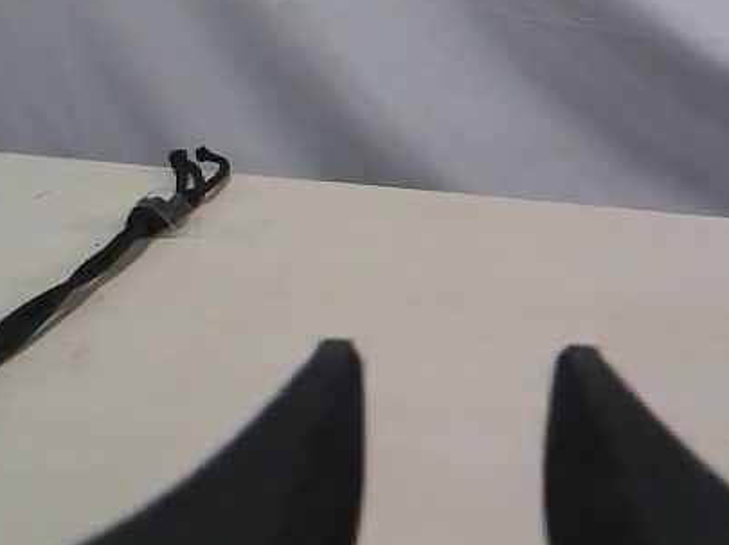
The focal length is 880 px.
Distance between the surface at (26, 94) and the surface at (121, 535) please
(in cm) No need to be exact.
around 122cm
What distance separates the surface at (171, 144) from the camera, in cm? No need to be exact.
around 115cm
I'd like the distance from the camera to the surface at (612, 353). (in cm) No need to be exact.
around 51cm
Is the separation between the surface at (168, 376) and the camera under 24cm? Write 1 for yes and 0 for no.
0
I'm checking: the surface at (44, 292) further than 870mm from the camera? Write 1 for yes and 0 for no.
0
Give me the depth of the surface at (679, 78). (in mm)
around 923mm
